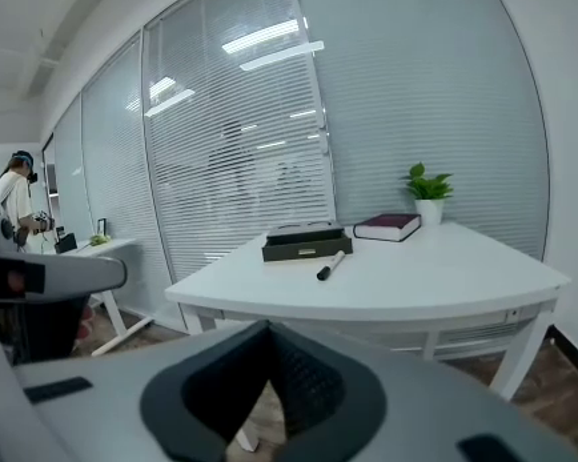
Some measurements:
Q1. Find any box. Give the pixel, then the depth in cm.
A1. (x=309, y=246), 50 cm

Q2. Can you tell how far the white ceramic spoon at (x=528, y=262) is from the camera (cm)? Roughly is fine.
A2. not found

